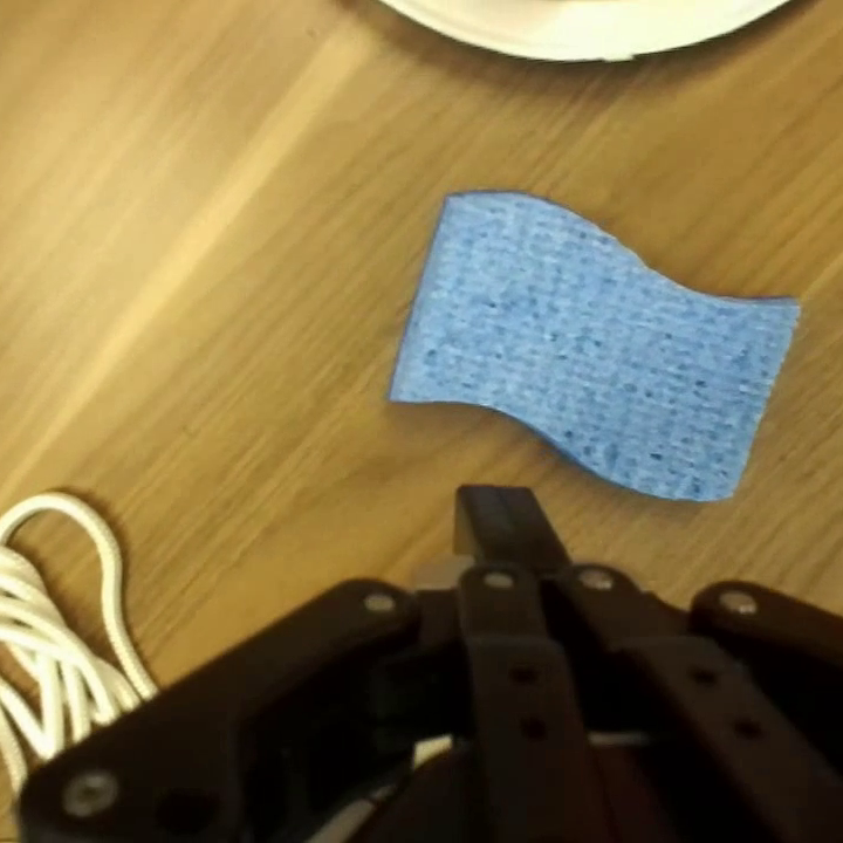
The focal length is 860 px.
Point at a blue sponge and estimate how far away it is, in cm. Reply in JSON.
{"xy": [560, 337], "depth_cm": 26.0}
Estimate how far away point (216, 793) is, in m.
0.087
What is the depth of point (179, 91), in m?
0.267
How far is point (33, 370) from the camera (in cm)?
28.6
